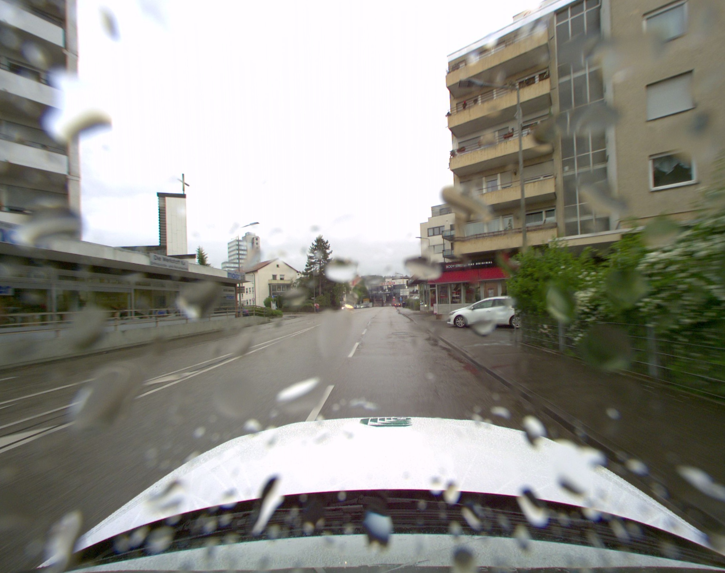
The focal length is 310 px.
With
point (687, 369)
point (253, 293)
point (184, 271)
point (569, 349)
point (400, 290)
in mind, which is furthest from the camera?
point (400, 290)

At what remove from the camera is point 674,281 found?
3989 millimetres

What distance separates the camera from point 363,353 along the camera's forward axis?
923 centimetres

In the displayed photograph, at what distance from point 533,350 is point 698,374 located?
151 inches

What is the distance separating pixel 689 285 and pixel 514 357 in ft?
12.1

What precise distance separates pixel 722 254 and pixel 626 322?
196 centimetres

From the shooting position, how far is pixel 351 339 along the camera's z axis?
1281 centimetres

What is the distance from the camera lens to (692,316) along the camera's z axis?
12.7 feet

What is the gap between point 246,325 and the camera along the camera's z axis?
2606cm

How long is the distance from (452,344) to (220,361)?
6730 millimetres

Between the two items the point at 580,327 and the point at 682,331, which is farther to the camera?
the point at 580,327

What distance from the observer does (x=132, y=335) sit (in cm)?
1460

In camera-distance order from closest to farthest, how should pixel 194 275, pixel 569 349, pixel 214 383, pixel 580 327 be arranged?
pixel 214 383
pixel 580 327
pixel 569 349
pixel 194 275

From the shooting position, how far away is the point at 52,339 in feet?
42.5

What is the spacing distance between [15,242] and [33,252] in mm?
1154

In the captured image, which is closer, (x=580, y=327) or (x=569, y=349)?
(x=580, y=327)

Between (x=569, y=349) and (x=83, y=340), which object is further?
(x=83, y=340)

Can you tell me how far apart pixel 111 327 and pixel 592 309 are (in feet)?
63.0

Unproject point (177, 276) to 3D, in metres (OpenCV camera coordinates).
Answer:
(-11.36, -0.59, 20.26)

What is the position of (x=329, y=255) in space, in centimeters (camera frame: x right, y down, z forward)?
(-713, -689, 7128)

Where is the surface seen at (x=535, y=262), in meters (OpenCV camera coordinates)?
(4.95, -0.67, 8.75)

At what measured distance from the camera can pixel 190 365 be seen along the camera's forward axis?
8376mm

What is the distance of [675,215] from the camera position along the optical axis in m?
11.3
